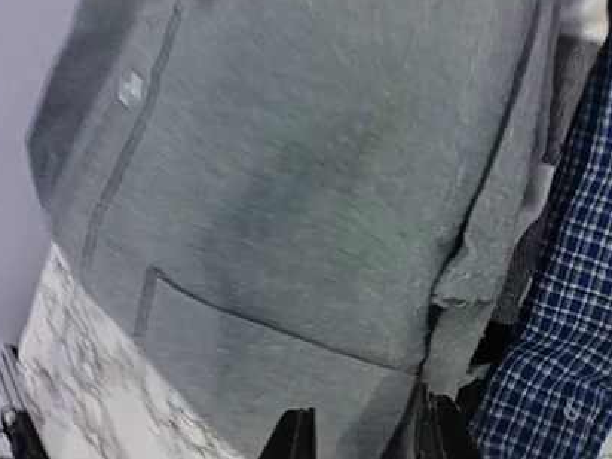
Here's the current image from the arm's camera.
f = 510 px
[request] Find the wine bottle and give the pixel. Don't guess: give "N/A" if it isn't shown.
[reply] N/A
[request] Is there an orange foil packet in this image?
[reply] no
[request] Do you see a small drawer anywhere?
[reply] no
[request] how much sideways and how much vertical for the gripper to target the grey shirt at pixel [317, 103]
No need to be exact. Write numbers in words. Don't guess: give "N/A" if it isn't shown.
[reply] left by one centimetre, then up by five centimetres
